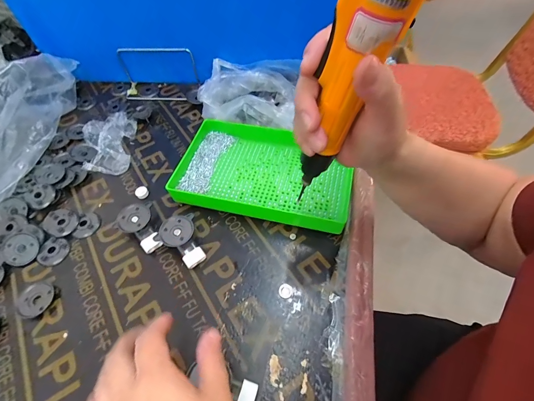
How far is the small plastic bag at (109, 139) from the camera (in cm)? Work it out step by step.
Edges: (115, 112), (115, 175)
Real size ≈ 10.8 cm
Apparent size = 175 - 112 = 63 px
Focal length ≈ 290 px
Distance from the camera = focal length × real size / apparent size = 290 × 10.8 / 63 = 49.7 cm
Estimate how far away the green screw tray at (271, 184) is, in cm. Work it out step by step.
Edges: (176, 167), (350, 203)
Real size ≈ 26.1 cm
Apparent size = √((350 - 176)² + (203 - 167)²) = 178 px
Distance from the camera = focal length × real size / apparent size = 290 × 26.1 / 178 = 42.5 cm
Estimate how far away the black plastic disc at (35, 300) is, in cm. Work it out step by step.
Edges: (51, 283), (20, 315)
Real size ≈ 5.4 cm
Apparent size = √((51 - 20)² + (315 - 283)²) = 45 px
Distance from the camera = focal length × real size / apparent size = 290 × 5.4 / 45 = 34.8 cm
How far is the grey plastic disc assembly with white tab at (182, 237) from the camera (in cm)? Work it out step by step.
Edges: (172, 215), (190, 269)
Real size ≈ 7.3 cm
Apparent size = √((190 - 172)² + (269 - 215)²) = 57 px
Distance from the camera = focal length × real size / apparent size = 290 × 7.3 / 57 = 37.1 cm
